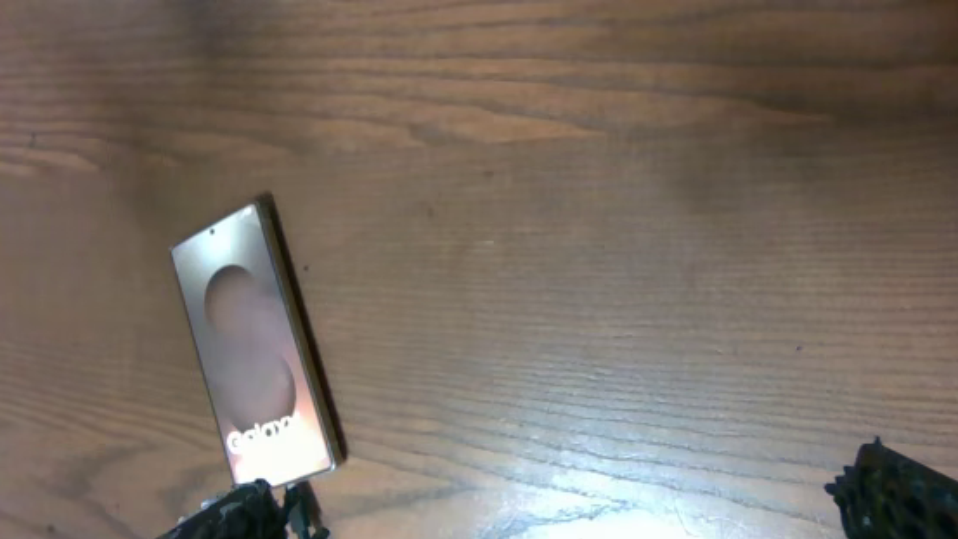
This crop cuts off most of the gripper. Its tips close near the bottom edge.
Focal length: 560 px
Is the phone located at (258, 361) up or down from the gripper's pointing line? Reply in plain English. For pointing at the phone located at (258, 361), the required vertical shift in the gripper's frame is down.
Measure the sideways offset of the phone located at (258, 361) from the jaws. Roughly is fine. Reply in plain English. For the fingers to line up with the phone located at (258, 361), the hand should shift 17 cm to the left.
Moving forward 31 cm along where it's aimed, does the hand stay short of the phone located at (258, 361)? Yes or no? no
